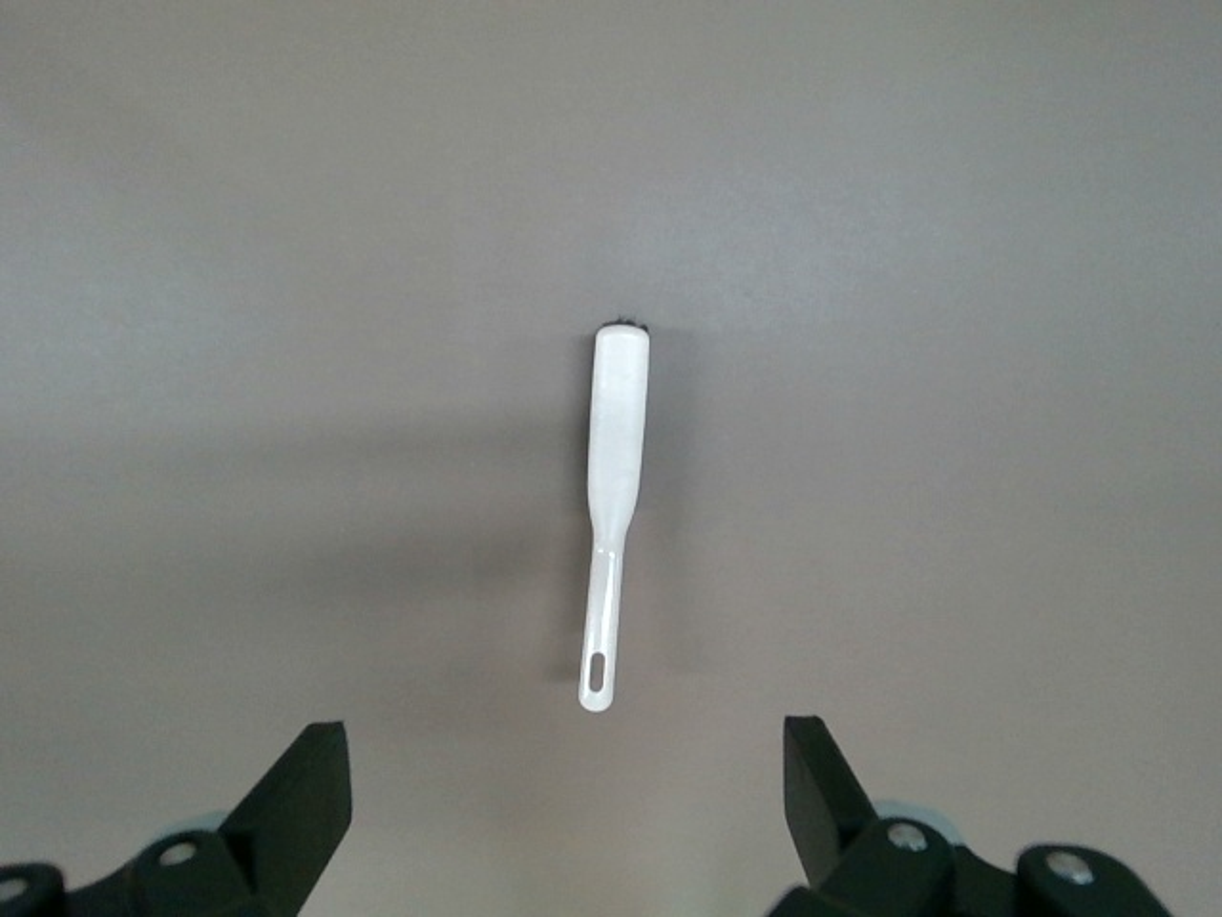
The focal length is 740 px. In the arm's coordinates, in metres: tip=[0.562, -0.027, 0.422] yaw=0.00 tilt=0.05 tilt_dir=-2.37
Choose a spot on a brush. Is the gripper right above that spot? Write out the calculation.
Brush: pixel (615, 480)
Where the gripper would land: (615, 465)
Error right in the image ≈ 0.000 m
Error up in the image ≈ -0.011 m
Image right, in the arm's axes = (cos(yaw), sin(yaw)) = (cos(0.00), sin(0.00)) = (1.000, 0.000)
Image up, in the arm's axes = (-sin(yaw), cos(yaw)) = (0.000, 1.000)
Move = error right × image right + error up × image up = 0.000 × (1.000, 0.000) + (-0.011) × (0.000, 1.000) = (0.000, -0.011) m
Goal = tip + move = (0.562, -0.027) + (0.000, -0.011) = (0.562, -0.038) m
Length of the move = √(0.000² + (-0.011)²) = 0.011 m
Lined up (within 0.02 m)? 0.011 < 0.02, so yes
